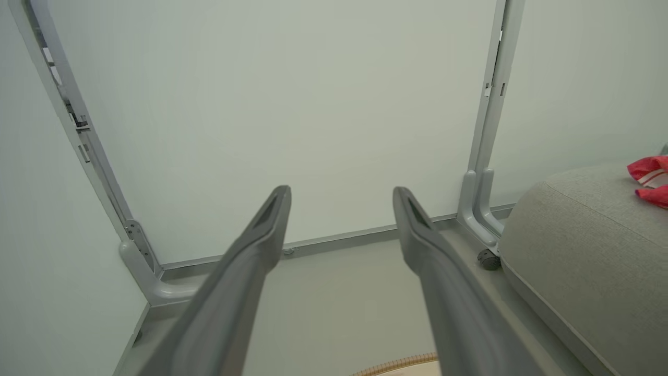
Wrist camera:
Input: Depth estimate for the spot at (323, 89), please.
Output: 22.8 in
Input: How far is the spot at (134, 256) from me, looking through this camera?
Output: 20.6 in
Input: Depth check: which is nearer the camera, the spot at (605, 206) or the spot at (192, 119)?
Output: The spot at (605, 206)
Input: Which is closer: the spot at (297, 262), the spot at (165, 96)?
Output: The spot at (165, 96)
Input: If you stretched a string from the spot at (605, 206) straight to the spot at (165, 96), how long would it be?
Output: 33.1 in
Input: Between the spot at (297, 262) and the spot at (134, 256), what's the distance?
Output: 16.0 in
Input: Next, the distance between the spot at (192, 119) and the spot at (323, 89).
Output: 11.4 in
